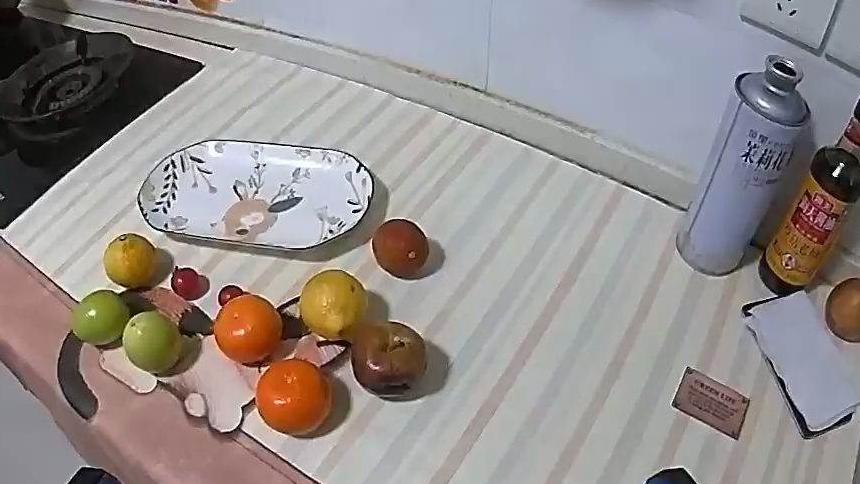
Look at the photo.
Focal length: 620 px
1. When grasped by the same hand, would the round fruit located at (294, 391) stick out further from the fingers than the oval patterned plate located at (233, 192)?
no
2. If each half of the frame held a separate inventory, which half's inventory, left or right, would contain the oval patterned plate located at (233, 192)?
left
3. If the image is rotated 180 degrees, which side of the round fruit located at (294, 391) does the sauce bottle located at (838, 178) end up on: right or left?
left
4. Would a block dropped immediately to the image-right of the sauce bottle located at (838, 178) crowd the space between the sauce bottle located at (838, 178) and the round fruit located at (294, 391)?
no
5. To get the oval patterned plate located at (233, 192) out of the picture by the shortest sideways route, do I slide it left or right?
left
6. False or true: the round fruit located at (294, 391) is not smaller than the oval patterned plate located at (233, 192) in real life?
false
